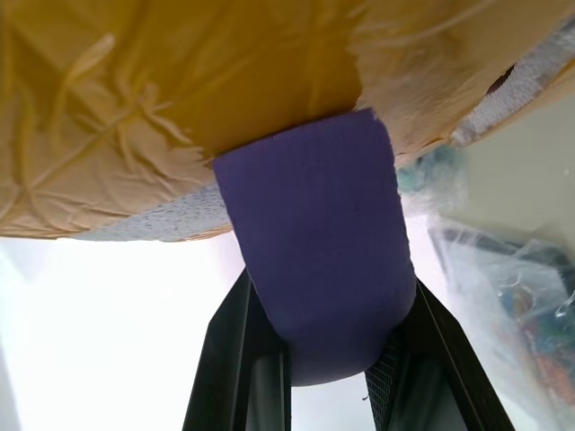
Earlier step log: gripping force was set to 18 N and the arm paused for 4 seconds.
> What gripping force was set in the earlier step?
18 N
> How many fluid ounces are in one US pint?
16 fluid ounces
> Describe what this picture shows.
A dark gripper is up against a purple piece with a rounded end, with a brown taped object above and clear plastic bags of small colorful things off to the right.
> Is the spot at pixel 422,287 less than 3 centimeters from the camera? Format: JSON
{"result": false}
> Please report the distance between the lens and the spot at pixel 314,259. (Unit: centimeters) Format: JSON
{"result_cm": 5.9}
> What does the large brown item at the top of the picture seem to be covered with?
It seems to be covered with shiny brown plastic packing tape.
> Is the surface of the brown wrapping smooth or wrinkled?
The brown wrapping is wrinkled and creased.
